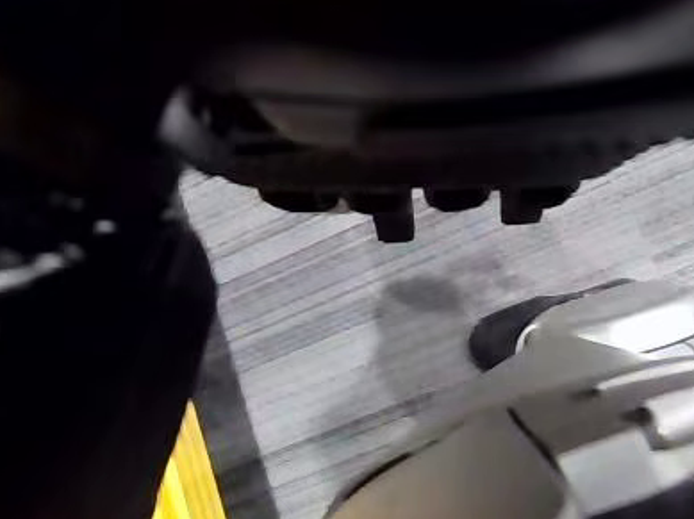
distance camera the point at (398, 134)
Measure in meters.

Maybe 0.052 m.

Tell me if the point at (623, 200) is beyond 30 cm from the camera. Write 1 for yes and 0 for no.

1

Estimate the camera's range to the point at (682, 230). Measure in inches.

Roughly 23.2 in from the viewpoint.

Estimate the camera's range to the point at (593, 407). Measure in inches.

Roughly 4.5 in from the viewpoint.

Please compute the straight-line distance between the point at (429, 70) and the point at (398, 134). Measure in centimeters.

The distance is about 0.7 cm.

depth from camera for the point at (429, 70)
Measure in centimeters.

The depth is 4.7 cm.

